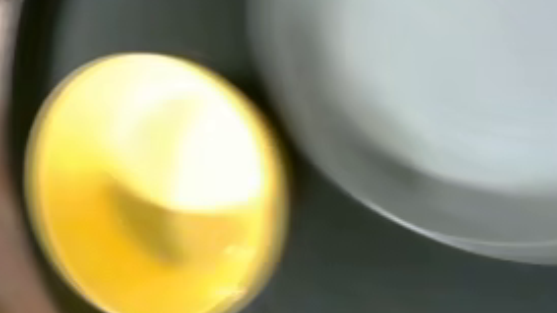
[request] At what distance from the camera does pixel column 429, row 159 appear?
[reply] The camera is 11.2 inches from pixel column 429, row 159.
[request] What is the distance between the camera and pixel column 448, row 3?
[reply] 10.8 inches or so.
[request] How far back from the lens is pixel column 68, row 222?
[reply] Looks like 12.2 inches.
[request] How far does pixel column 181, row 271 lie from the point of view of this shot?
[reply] About 12.5 inches.
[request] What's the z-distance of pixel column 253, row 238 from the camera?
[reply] It's 11.6 inches away.
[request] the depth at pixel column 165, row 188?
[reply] Approximately 12.9 inches.
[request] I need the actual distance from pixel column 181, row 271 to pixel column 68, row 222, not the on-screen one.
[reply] Approximately 2.4 inches.
